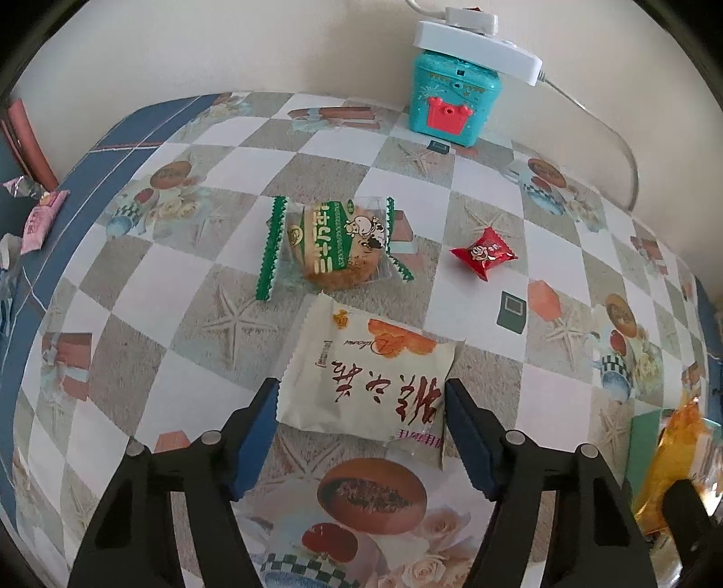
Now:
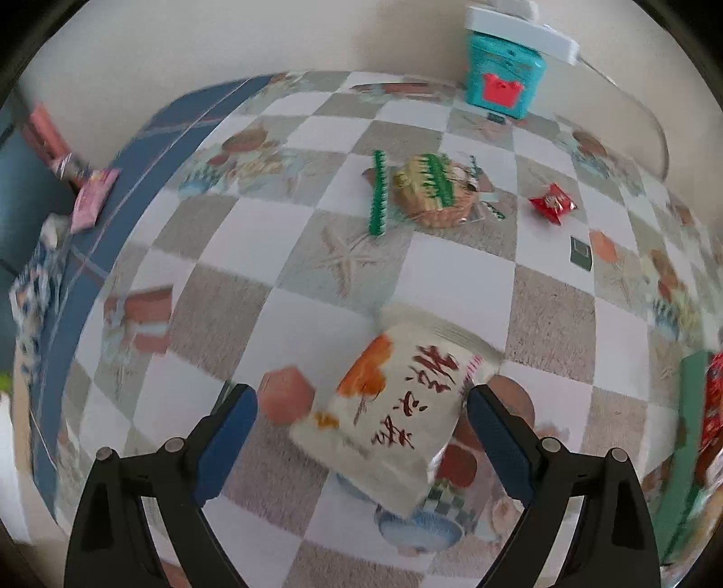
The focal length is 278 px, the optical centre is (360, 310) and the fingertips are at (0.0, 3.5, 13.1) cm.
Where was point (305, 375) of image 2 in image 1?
[190, 440]
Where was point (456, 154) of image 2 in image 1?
[368, 200]
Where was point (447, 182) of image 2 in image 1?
[345, 238]
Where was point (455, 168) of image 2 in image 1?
[360, 218]
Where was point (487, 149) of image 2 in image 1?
[417, 186]
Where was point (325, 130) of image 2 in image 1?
[245, 165]
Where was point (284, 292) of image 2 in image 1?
[177, 356]
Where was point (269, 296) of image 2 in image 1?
[164, 359]
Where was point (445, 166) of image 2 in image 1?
[348, 216]
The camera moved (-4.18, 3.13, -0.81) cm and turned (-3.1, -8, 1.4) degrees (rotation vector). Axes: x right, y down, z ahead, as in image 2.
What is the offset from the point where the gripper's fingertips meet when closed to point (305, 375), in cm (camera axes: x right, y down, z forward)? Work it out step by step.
In image 1: (190, 440)
Lens distortion: too large to triangulate
Depth by eye ≈ 13.6 cm
Right of the camera = (x − centre x) × depth ÷ focal length = (305 − 360) × 13.6 ÷ 278 = -2.7 cm
Down from the camera = (y − centre y) × depth ÷ focal length = (375 − 310) × 13.6 ÷ 278 = 3.2 cm
Offset = (right, down, depth) − fingertips = (-2.7, 3.2, 13.6) − (0.0, 3.5, 13.1) = (-2.7, -0.3, 0.5) cm
Is that point where the fingertips would close? maybe
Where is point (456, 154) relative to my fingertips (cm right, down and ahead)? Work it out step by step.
In image 1: (368, 200)
Lens distortion: too large to triangulate
Depth by eye ≈ 19.1 cm
Right of the camera ≈ 7.9 cm
Down from the camera ≈ -12.7 cm
Offset = (right, down, depth) − fingertips = (7.9, -12.7, 19.1) − (0.0, 3.5, 13.1) = (7.9, -16.2, 6.0) cm
Is that point where the fingertips would close? no
